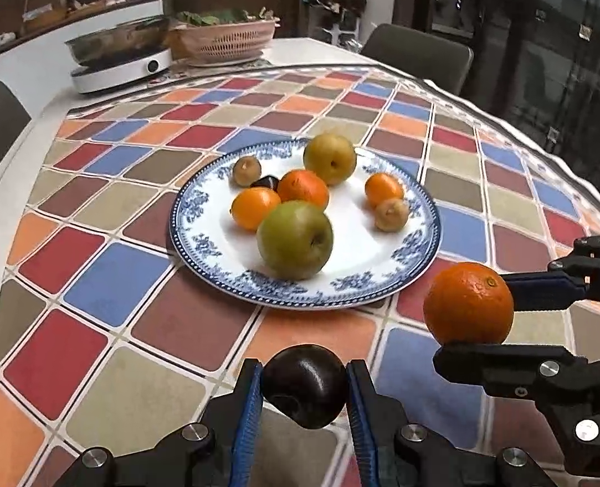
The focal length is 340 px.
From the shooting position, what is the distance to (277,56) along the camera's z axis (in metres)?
0.797

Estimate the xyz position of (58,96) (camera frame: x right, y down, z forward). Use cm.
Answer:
(-63.9, -41.8, 68.2)

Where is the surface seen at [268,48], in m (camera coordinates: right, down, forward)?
(-0.095, -0.593, 0.907)

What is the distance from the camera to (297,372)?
0.337 ft

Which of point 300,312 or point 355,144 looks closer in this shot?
point 300,312

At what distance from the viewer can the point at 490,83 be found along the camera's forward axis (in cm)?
134.7

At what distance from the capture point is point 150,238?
0.257 meters

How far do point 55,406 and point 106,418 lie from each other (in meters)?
0.039

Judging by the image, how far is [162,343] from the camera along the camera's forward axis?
0.615ft

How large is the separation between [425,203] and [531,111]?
1.393 m

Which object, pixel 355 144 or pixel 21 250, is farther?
pixel 355 144

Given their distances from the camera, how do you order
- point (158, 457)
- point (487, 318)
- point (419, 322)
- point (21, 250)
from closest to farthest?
point (158, 457) → point (487, 318) → point (419, 322) → point (21, 250)

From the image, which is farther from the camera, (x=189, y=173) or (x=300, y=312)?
(x=189, y=173)

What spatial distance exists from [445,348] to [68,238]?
0.996ft

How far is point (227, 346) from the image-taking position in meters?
0.189

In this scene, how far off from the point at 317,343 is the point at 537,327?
0.540 ft

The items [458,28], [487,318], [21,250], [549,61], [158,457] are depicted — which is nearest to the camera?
[158,457]

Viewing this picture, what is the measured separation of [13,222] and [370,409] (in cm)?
39.6

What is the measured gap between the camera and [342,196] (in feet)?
0.981

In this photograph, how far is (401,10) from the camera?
62.12 inches

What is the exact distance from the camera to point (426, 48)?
2.435 ft

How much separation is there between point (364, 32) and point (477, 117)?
1793 millimetres

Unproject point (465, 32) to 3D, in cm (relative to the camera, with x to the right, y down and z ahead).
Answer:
(114.1, -152.9, 186.6)
